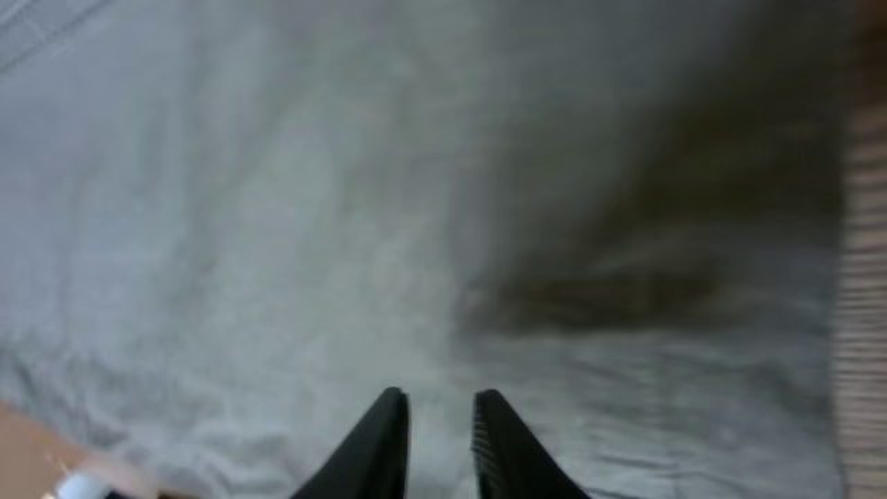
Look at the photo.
Q1. Approach-axis distance from fingertips to the grey cloth near [277, 208], please. A rough figure will do. Tell me briefly.
A1. Approximately 2 inches.

Q2. I'm trying to aim at the grey cloth near [277, 208] — tell me the sideways and up/down shift. A rough figure will do. Tell me briefly.
A2. Shift 2 inches to the left and 1 inch up.

